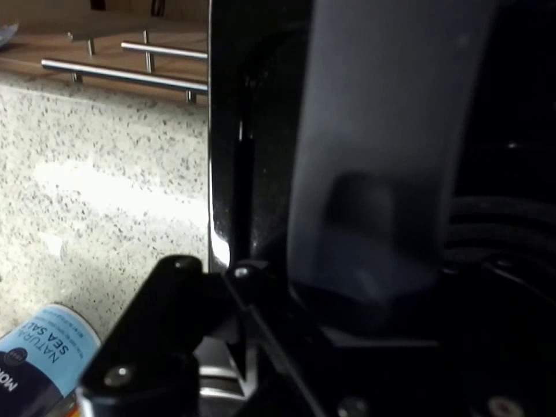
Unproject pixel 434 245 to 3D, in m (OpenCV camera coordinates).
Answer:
(0.043, 0.010, 0.119)

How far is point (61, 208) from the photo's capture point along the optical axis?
1.156ft

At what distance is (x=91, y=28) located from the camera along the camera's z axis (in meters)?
0.70

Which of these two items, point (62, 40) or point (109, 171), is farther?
point (62, 40)

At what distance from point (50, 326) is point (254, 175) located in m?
0.30

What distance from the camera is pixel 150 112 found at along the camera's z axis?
0.919ft

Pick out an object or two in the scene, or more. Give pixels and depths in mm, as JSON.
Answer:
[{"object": "blue Morton sea salt canister", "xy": [24, 364], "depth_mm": 360}, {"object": "speckled table", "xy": [69, 139], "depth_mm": 313}]

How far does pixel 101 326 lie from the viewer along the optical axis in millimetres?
97

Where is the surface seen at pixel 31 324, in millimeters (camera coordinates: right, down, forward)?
(-236, 111, 394)

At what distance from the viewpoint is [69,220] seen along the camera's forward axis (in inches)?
13.99

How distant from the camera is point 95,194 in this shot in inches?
12.95

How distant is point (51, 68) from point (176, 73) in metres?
0.12

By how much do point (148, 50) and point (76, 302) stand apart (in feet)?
0.93

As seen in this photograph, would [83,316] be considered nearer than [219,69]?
No

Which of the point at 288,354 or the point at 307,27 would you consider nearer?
the point at 288,354

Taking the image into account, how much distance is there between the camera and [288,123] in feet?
0.63

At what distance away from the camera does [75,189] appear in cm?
33.6

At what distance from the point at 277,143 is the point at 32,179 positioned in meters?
0.26
